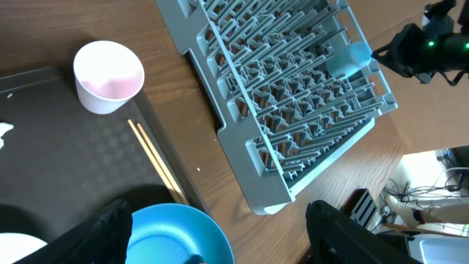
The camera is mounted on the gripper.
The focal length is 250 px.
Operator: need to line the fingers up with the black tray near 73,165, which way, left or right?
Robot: Left.
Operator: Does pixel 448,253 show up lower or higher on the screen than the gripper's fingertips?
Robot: Lower.
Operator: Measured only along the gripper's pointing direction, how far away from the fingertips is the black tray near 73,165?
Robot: 193 mm.
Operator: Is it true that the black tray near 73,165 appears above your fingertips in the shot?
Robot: Yes.
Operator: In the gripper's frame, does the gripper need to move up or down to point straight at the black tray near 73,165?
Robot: Down.
